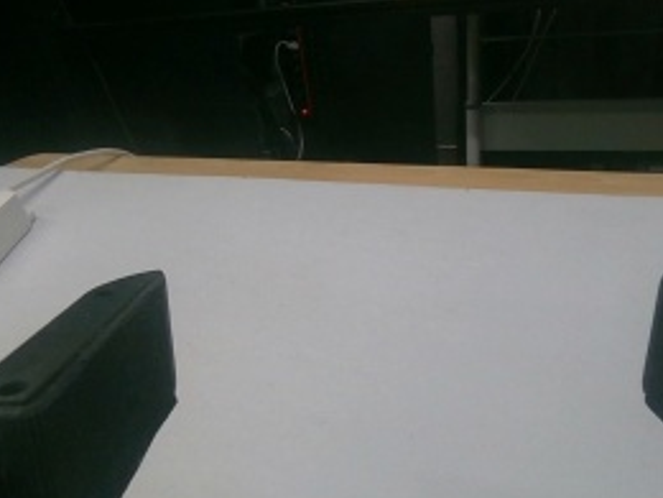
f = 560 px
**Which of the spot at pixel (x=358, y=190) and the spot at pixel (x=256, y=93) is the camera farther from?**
the spot at pixel (x=256, y=93)

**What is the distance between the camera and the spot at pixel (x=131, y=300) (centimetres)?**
8.0 centimetres

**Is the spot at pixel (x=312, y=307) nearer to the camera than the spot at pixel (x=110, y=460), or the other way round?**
the spot at pixel (x=110, y=460)

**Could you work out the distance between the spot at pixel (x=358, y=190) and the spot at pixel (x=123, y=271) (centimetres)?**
18.7 centimetres

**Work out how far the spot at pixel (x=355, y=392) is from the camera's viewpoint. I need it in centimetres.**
23.7 centimetres

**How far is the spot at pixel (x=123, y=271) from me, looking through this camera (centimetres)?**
36.3 centimetres

